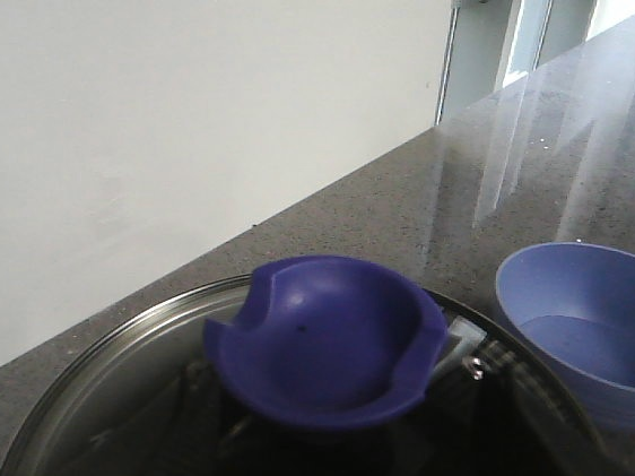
- Please find the distance between the lighter blue bowl @ <622, 327> and the gripper's fingertips. Measure in inches. A rough figure will do.
- About 14 in from the lighter blue bowl @ <622, 327>.
